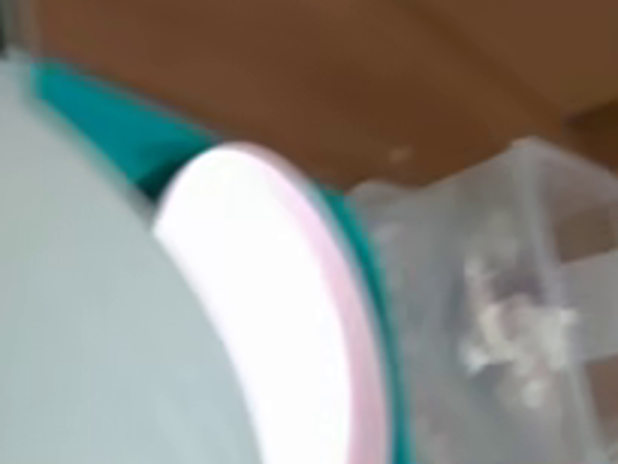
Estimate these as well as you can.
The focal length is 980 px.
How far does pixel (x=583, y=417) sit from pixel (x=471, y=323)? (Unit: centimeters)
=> about 8 cm
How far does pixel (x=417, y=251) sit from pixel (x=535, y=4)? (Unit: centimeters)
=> about 36 cm
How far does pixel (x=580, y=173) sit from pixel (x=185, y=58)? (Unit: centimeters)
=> about 30 cm
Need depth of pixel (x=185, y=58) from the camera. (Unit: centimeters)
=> about 47 cm
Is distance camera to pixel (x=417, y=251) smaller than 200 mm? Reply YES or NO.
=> NO
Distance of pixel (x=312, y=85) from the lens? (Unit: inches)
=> about 23 in
